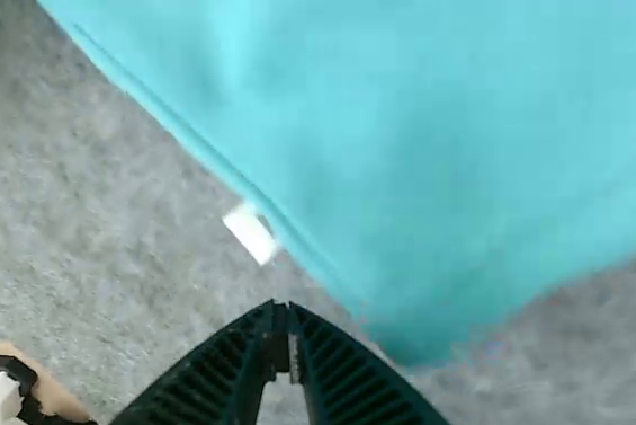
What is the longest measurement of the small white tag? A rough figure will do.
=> 2 cm
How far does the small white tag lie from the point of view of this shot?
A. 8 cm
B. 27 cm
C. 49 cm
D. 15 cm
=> D
